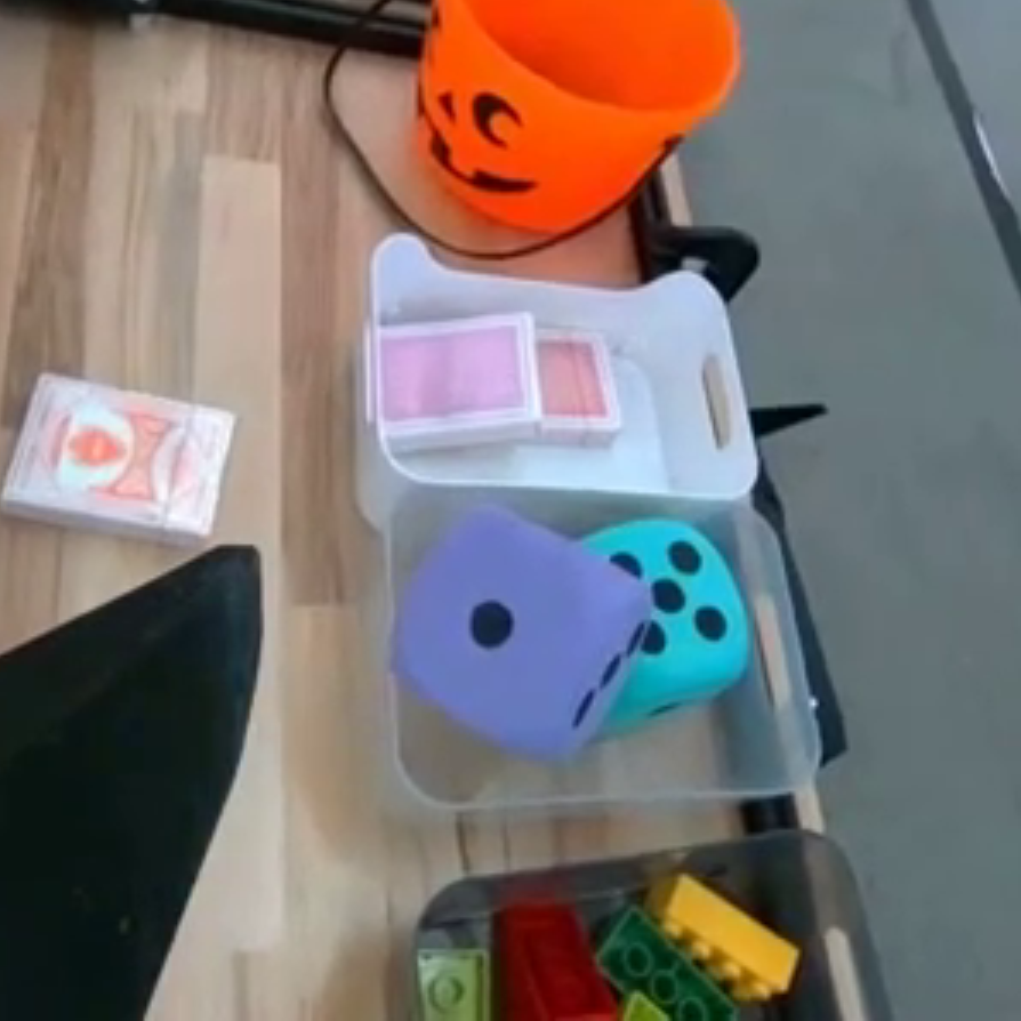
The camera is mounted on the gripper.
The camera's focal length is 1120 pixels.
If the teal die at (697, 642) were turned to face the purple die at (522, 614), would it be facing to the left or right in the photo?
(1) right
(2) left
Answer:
(2)
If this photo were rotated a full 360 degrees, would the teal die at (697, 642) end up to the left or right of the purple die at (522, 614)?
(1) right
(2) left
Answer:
(1)
